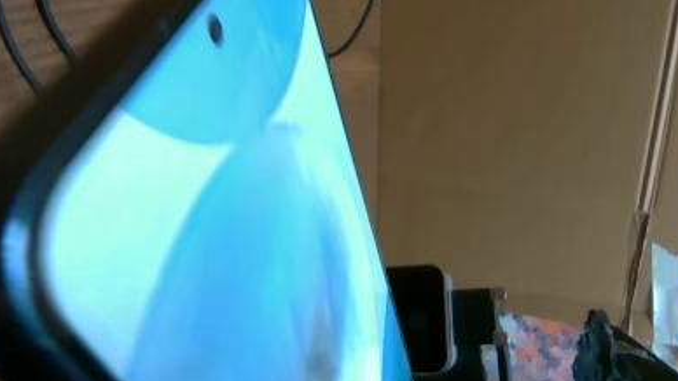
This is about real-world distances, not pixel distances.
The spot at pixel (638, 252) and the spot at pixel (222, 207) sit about 93 centimetres from each other.
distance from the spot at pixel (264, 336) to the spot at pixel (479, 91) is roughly 84 centimetres
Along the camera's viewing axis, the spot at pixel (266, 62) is 8 centimetres out.
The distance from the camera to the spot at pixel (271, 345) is 8 centimetres.
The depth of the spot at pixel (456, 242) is 97 centimetres.
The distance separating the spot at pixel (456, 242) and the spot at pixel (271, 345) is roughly 92 centimetres.
